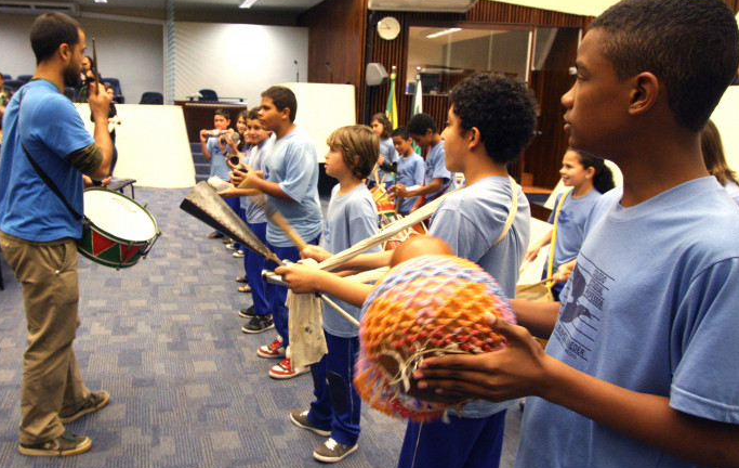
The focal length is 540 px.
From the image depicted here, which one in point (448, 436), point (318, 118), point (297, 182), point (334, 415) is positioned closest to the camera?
point (448, 436)

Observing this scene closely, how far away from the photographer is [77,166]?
2206 mm

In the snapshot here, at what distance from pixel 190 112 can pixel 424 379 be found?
1146 cm

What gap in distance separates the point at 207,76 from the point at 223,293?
34.0 feet

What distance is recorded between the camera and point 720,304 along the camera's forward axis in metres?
0.67

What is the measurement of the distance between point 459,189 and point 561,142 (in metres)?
10.1

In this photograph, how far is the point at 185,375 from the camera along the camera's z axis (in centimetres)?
329

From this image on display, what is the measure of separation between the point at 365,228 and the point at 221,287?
2923 millimetres

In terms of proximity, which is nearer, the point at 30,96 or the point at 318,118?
the point at 30,96

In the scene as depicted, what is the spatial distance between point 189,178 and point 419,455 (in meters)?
9.57

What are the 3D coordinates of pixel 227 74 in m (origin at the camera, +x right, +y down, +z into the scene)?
(-3.65, -4.10, 13.79)

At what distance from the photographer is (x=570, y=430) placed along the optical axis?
875mm

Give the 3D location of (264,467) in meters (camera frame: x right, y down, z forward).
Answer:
(-0.48, 1.07, 2.47)

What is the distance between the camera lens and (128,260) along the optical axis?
2514mm

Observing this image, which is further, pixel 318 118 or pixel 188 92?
pixel 188 92

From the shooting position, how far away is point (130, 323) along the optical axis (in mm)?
4006

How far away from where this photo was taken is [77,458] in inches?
95.9

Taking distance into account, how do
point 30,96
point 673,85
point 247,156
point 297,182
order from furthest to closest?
point 247,156 → point 297,182 → point 30,96 → point 673,85

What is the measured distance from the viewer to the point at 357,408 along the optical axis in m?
2.63

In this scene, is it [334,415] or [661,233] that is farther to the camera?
[334,415]

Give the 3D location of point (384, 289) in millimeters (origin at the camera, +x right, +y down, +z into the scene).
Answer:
(21, 80, 787)

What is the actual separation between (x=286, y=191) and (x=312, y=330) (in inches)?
62.4

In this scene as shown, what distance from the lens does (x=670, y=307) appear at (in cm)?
74
